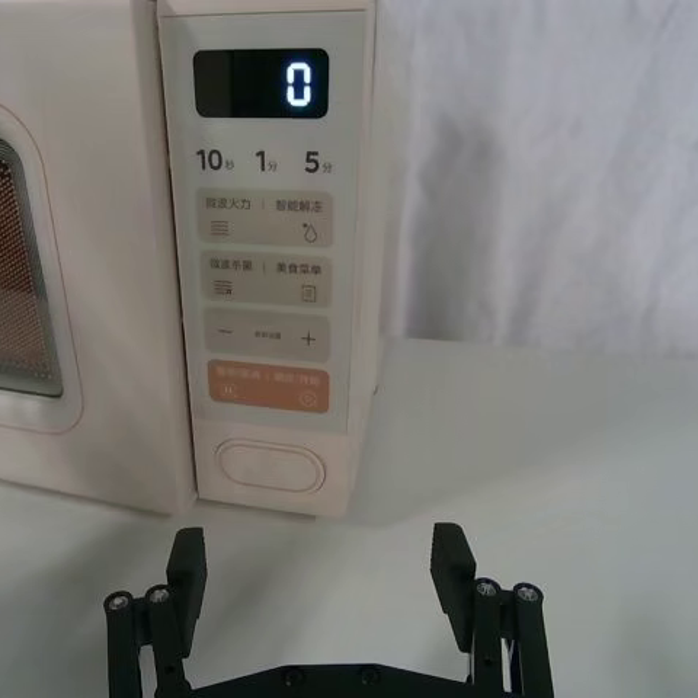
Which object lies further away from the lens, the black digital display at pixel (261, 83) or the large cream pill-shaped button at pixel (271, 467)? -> My answer is the large cream pill-shaped button.
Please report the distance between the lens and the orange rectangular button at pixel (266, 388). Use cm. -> About 27.0 cm from the camera.
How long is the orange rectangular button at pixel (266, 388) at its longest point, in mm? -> Best guess, 59 mm.
